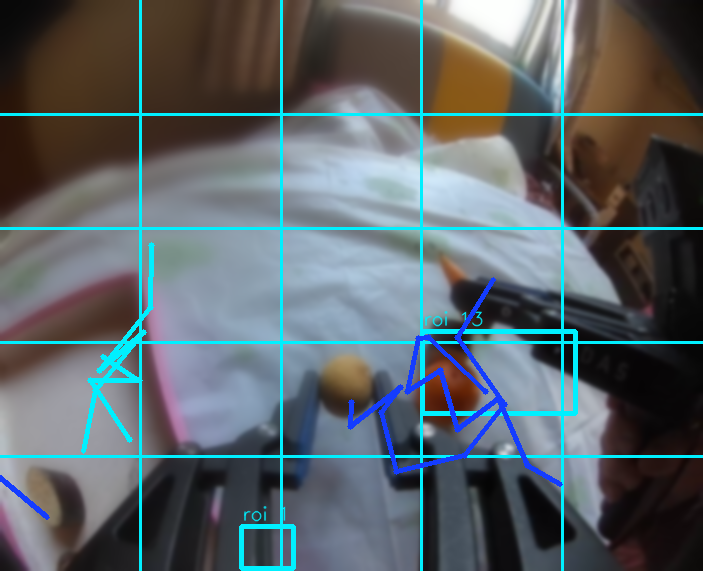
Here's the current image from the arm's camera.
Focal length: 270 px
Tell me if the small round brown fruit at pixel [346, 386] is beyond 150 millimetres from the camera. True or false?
false

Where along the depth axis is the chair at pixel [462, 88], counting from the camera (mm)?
roughly 694 millimetres

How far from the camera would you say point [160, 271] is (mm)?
roughly 168 millimetres

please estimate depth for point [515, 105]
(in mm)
roughly 758 millimetres

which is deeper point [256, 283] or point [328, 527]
point [256, 283]

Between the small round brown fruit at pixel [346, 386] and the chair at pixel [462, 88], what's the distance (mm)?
roughly 1122 millimetres

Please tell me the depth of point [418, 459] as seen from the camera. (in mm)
roughly 70 millimetres

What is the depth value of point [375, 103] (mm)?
roughly 526 millimetres

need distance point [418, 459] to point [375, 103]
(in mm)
roughly 715 millimetres

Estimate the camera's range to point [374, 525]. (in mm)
roughly 110 millimetres

